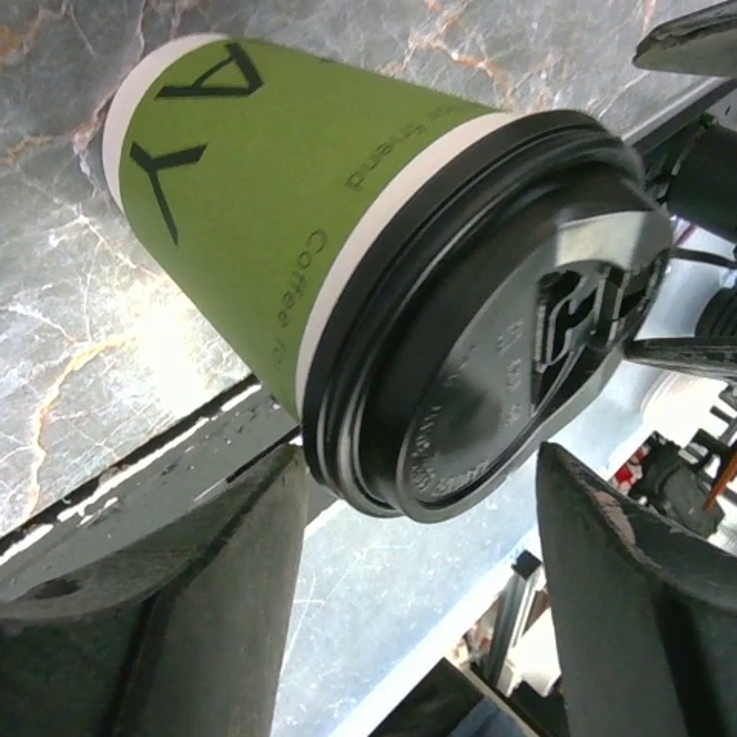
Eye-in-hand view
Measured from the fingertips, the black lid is 54 millimetres away.
